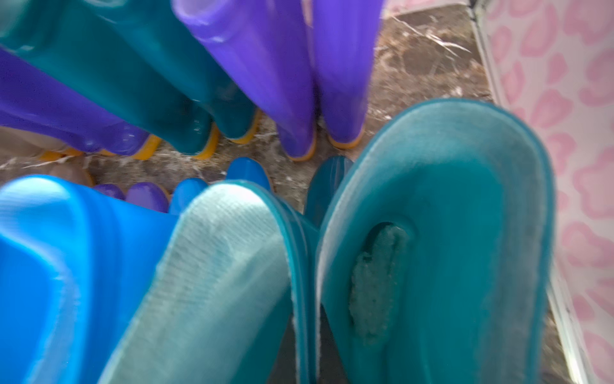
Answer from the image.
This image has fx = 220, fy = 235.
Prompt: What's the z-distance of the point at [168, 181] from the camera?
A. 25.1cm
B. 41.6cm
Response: B.

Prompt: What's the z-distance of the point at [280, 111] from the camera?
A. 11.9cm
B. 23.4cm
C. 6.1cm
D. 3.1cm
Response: B.

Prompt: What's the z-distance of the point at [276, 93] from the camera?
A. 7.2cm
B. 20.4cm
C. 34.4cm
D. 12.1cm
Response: B.

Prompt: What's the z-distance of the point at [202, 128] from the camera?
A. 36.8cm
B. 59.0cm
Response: A.

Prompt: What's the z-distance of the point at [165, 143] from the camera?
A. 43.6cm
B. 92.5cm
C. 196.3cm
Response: A.

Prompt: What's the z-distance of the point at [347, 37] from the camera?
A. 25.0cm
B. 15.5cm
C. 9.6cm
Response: B.

